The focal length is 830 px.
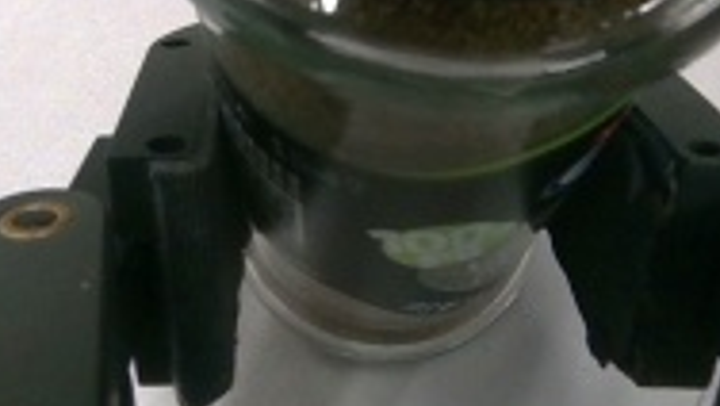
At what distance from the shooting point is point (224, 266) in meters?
0.069

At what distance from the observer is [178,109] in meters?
0.070

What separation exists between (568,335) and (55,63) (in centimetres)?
8.8

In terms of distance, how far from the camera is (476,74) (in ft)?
0.125

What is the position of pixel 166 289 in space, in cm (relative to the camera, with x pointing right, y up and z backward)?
(-1.5, -0.7, -6.5)

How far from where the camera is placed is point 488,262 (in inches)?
3.04

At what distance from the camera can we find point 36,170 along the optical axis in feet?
0.404

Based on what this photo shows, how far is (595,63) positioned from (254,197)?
1.64 inches

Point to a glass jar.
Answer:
(430,97)

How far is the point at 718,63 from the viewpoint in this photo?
0.437 ft

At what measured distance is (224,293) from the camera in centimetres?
7.0

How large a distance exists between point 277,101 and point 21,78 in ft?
0.310

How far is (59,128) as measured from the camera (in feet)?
0.413

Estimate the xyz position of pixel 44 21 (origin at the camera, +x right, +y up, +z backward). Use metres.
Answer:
(-0.051, 0.030, -0.133)

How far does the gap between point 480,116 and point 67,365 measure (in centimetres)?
2.4
